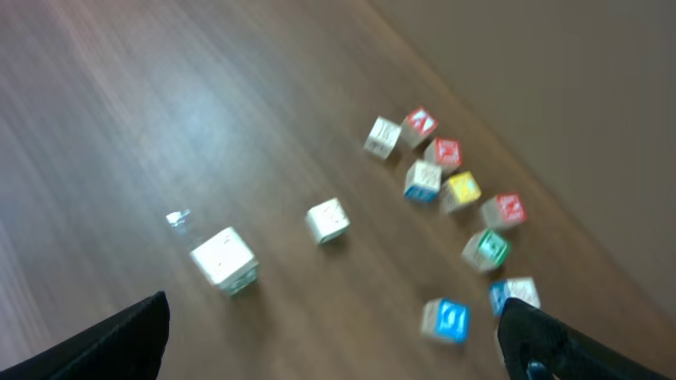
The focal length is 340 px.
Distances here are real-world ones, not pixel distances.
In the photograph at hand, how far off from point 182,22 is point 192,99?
0.120m

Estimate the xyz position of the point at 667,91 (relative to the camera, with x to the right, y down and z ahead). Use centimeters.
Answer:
(29.2, -8.6, 29.9)

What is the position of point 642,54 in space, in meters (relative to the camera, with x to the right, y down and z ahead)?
(0.272, -0.119, 0.300)

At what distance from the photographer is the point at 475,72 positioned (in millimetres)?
439

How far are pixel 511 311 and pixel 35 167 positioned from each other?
0.408 metres

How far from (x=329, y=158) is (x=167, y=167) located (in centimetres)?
17.0

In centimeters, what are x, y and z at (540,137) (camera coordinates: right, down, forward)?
(25.0, -6.2, 41.3)

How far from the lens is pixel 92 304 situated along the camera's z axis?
287mm

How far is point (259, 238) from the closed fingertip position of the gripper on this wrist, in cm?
25.5

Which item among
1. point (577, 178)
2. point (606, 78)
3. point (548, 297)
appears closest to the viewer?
point (606, 78)

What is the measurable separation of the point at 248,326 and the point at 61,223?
0.194 m

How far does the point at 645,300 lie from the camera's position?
401 millimetres

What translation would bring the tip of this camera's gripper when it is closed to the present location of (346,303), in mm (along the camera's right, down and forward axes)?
(12, 75, 235)

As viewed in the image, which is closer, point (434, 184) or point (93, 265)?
point (93, 265)

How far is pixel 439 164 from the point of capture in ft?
1.272

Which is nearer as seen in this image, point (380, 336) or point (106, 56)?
point (380, 336)

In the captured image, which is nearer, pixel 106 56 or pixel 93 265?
pixel 93 265

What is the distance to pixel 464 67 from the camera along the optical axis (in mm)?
448

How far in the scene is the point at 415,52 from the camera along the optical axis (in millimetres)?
494

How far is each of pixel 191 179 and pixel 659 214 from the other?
0.484 metres

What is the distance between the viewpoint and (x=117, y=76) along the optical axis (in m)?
0.379

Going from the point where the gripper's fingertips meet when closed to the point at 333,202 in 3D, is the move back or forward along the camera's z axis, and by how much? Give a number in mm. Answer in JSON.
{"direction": "forward", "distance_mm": 242}

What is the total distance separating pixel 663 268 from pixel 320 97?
17.05 inches

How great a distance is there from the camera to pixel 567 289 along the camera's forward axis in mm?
384

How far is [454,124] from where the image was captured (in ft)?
1.485

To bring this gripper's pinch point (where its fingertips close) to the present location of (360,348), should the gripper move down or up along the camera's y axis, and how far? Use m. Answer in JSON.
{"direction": "down", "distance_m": 0.113}

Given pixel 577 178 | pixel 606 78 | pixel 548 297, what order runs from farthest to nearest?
pixel 577 178 > pixel 548 297 > pixel 606 78
